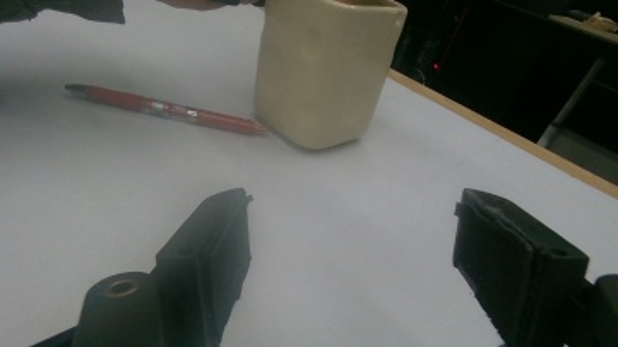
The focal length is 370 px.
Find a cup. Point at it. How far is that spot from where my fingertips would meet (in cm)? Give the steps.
Where the fingertips would meet: pixel (352, 226), depth ~ 11.2 cm
Cup: pixel (329, 69), depth ~ 24.4 cm
Forward = object depth - fingertip depth = 24.4 - 11.2 = 13.2 cm
Right of the fingertips ~ -0.4 cm
Down from the fingertips ~ -9.6 cm
Distance = sqrt(forward**2 + right**2 + down**2) = sqrt(13.2**2 + (-0.4)**2 + (-9.6)**2) = 16.3 cm
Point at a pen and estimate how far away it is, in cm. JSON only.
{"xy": [161, 108], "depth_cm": 27.7}
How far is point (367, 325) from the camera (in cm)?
17.9
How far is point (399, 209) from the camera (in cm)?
26.0
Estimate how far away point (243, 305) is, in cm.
17.2
